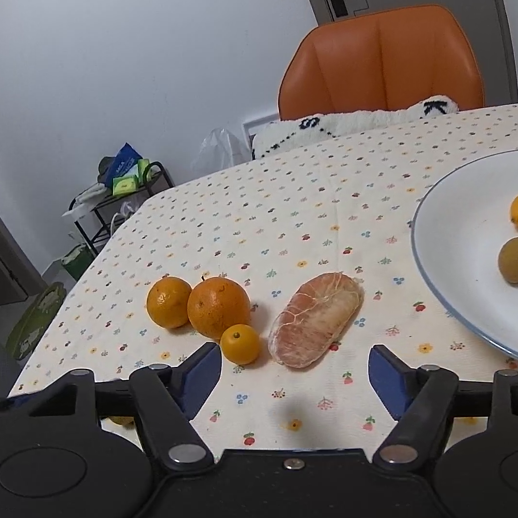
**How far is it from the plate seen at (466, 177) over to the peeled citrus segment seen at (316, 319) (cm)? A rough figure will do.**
15

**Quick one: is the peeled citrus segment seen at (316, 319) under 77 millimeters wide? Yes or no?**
yes

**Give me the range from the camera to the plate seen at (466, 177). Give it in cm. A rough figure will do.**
24

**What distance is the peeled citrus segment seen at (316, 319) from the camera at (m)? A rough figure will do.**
0.21

